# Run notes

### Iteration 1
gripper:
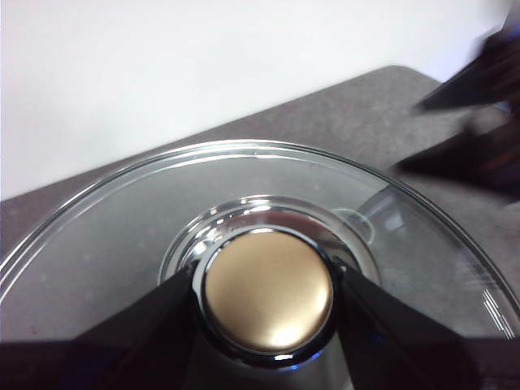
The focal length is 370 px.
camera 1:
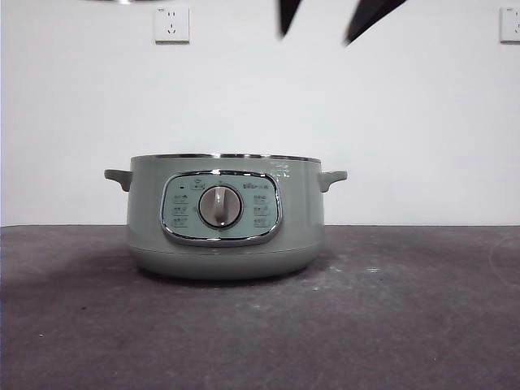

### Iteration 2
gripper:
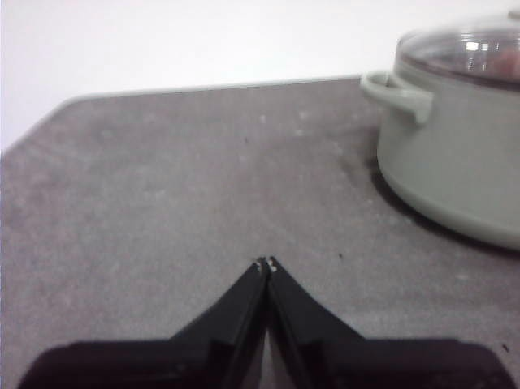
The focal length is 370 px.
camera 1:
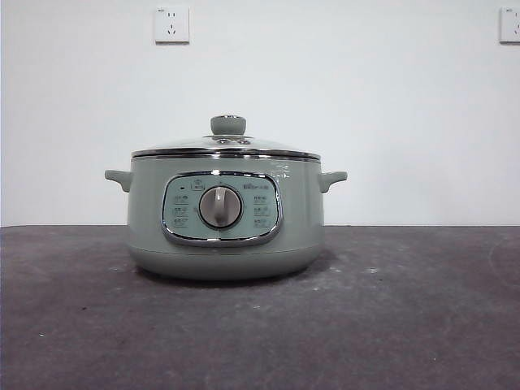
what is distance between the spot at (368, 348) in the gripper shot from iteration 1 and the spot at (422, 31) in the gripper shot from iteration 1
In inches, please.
48.7

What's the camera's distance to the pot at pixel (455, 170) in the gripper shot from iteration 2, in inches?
10.9

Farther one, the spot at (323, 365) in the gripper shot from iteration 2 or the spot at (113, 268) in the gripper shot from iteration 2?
spot at (113, 268) in the gripper shot from iteration 2

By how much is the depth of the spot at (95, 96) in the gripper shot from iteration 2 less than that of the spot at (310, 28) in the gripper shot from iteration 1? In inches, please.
4.5

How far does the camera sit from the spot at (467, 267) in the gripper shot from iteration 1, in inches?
7.1

